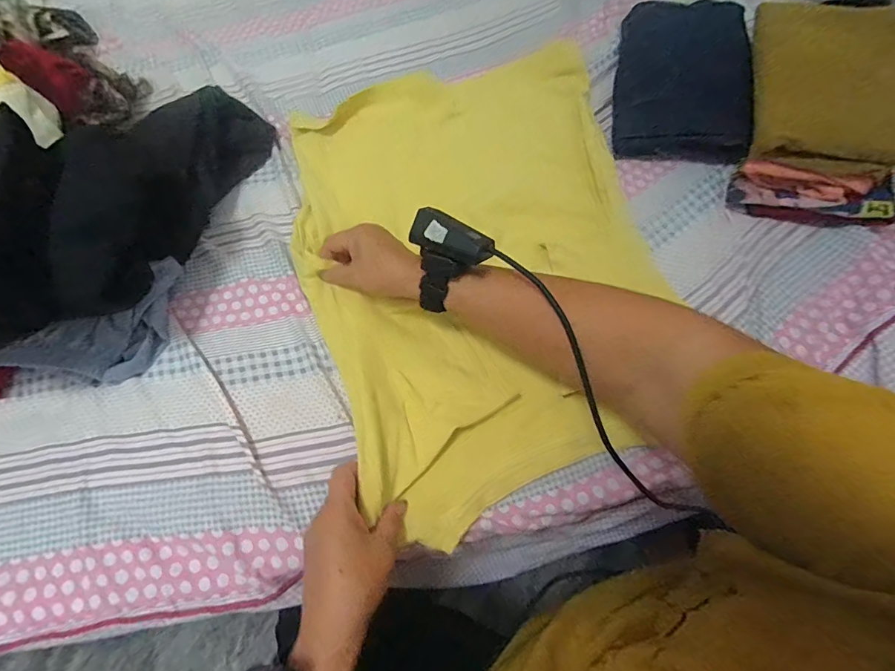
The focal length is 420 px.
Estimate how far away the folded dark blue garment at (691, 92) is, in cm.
55.1
